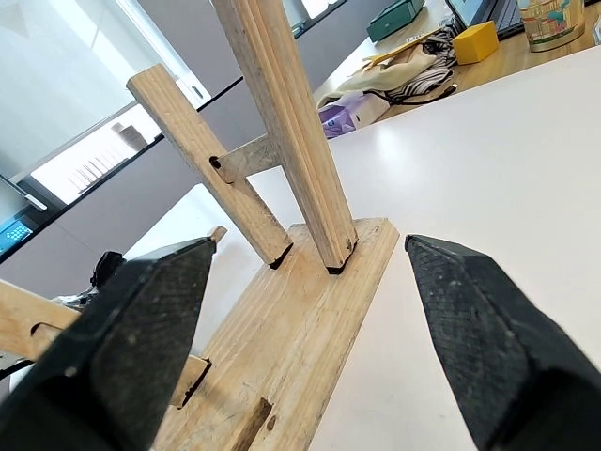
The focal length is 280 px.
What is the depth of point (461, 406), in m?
0.07
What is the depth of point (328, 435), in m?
0.17
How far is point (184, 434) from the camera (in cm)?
20.7
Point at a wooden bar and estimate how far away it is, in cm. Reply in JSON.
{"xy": [255, 23], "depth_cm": 14.9}
